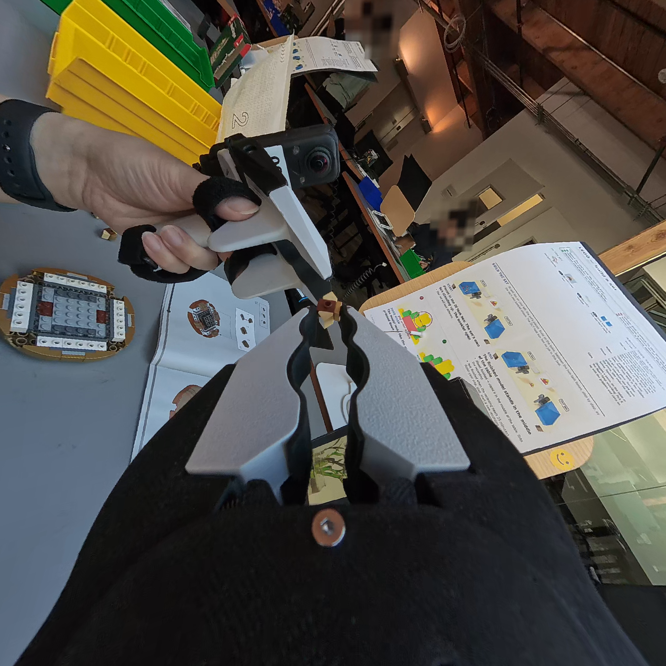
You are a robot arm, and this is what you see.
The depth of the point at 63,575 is 200mm.
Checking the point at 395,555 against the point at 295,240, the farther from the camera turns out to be the point at 295,240.
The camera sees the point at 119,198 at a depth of 188mm.
